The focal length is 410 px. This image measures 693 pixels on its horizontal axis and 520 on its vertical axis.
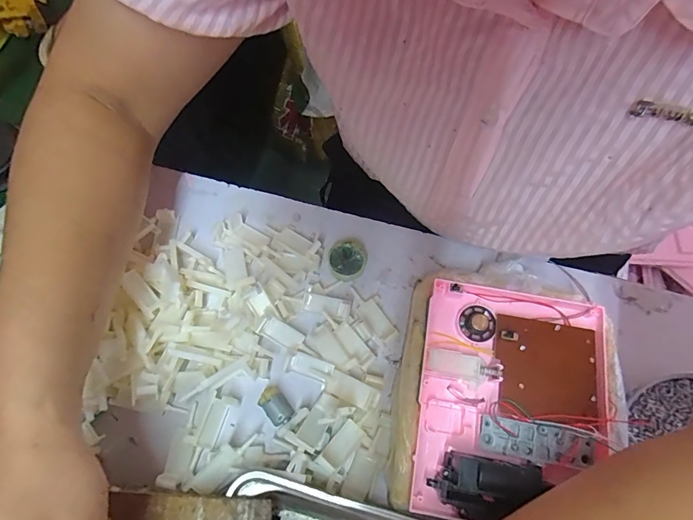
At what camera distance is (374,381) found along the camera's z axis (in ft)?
1.057

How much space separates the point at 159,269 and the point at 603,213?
328 millimetres

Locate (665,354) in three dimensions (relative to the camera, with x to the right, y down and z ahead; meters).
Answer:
(0.268, 0.080, 0.343)

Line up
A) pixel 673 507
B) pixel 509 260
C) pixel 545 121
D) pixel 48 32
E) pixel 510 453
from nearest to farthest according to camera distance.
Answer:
pixel 673 507 → pixel 545 121 → pixel 510 453 → pixel 509 260 → pixel 48 32

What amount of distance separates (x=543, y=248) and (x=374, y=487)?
0.694ft

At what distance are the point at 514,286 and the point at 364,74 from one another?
199 mm

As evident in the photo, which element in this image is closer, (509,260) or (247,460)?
(247,460)

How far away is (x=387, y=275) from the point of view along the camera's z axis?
36.8cm

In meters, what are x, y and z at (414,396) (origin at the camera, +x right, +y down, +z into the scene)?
(0.049, 0.097, 0.292)

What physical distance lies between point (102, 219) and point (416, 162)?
0.215 meters

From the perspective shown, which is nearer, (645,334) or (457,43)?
(457,43)

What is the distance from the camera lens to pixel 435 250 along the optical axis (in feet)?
1.234

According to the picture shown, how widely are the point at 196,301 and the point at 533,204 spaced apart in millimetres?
273

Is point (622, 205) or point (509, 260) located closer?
point (622, 205)

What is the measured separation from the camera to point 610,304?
356 mm

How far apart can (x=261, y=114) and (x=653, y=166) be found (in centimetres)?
101.2

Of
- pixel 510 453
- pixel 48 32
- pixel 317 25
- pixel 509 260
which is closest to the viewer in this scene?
pixel 317 25

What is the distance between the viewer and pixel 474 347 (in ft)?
1.035

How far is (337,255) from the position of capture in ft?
1.175

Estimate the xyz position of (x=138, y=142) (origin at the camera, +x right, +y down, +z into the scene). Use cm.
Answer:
(-15.3, -8.6, 29.9)

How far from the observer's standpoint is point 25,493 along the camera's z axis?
0.605 feet

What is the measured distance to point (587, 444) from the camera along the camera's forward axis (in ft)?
0.921

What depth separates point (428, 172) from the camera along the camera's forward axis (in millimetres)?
296
